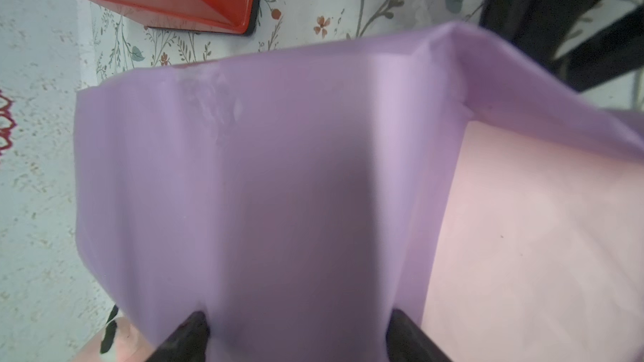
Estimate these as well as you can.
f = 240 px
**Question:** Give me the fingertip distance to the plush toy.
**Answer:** 24 cm

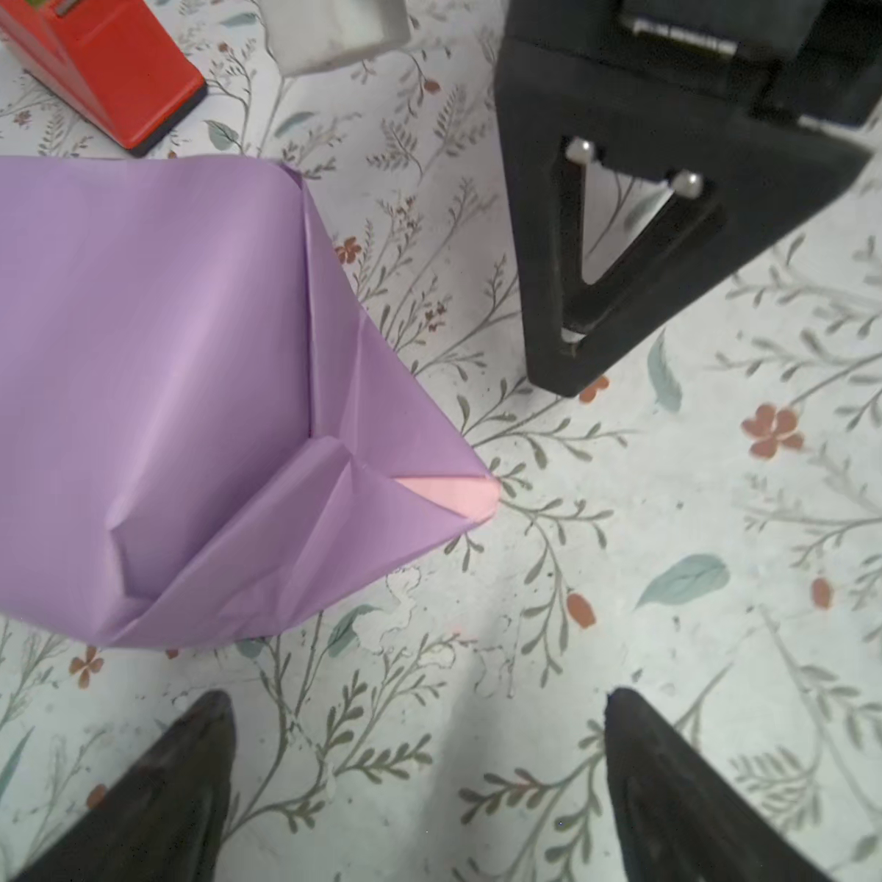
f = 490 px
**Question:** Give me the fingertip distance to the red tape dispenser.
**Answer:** 33 cm

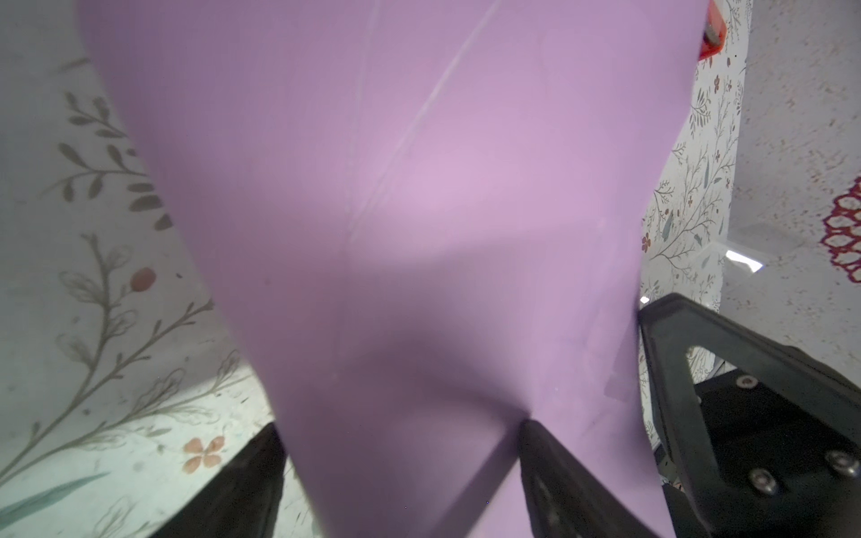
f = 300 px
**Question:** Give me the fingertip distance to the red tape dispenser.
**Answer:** 14 cm

